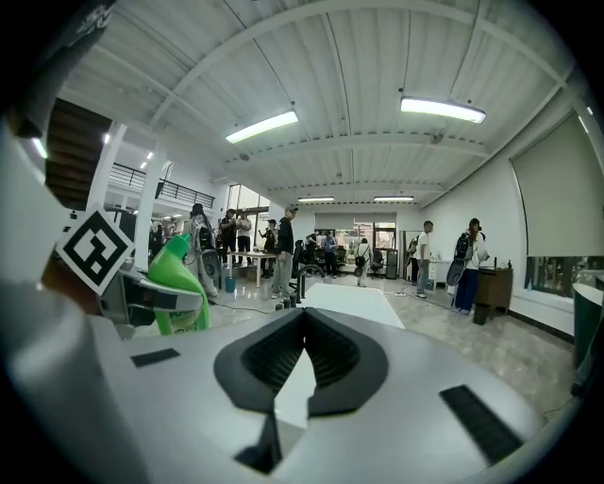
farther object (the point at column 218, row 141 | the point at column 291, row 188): The point at column 291, row 188.
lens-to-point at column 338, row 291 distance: 1.43 metres.
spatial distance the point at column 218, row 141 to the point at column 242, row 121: 0.81 metres.
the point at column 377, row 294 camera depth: 1.31 metres.
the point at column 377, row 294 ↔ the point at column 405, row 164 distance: 2.90 metres.
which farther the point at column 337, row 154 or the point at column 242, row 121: The point at column 337, row 154.
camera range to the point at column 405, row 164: 2.49 metres.
